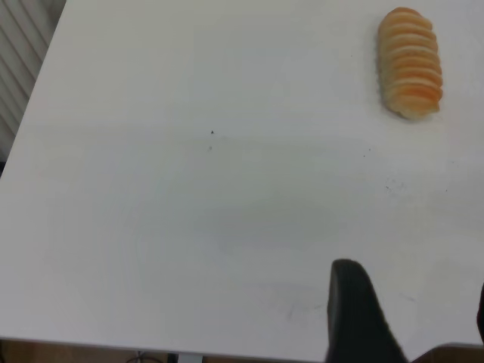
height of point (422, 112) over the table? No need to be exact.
2 centimeters.
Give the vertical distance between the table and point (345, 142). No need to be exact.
0 centimeters.
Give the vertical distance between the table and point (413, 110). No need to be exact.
2 centimeters.
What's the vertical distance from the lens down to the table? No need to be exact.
43 centimeters.
